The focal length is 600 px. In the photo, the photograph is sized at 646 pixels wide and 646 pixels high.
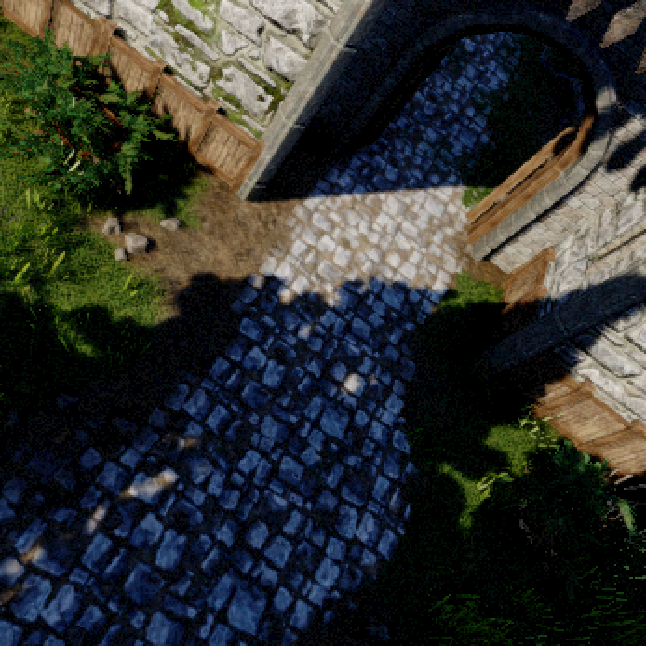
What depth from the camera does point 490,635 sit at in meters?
8.25

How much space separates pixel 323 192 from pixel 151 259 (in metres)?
3.78

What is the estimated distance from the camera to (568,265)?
1057 cm

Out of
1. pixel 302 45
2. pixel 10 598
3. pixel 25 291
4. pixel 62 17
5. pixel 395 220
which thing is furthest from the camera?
pixel 395 220

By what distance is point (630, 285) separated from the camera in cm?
844

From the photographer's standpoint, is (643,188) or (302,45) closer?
(302,45)

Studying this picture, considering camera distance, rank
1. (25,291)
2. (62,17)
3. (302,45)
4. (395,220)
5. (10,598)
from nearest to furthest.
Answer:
(10,598)
(25,291)
(302,45)
(62,17)
(395,220)

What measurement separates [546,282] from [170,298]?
21.3 ft

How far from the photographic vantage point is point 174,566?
6583 mm

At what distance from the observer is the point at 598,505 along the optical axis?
8.93 meters

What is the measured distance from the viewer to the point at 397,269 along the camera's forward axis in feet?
35.4

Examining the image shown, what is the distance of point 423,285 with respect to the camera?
35.9 feet

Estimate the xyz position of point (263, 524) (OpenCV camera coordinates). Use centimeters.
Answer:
(-78, 245, 737)

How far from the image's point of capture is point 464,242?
1213 centimetres

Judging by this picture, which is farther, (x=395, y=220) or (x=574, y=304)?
(x=395, y=220)

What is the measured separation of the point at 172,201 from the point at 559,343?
620 cm

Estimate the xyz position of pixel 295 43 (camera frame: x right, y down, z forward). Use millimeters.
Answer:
(-410, -3718, 7813)

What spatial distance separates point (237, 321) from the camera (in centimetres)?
854

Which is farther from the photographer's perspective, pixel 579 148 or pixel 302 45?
pixel 579 148

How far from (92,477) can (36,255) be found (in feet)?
9.87

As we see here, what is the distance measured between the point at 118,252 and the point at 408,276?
5192 millimetres

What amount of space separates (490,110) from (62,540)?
13.1 meters

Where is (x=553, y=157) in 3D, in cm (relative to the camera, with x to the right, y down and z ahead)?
(386, -289, 1093)
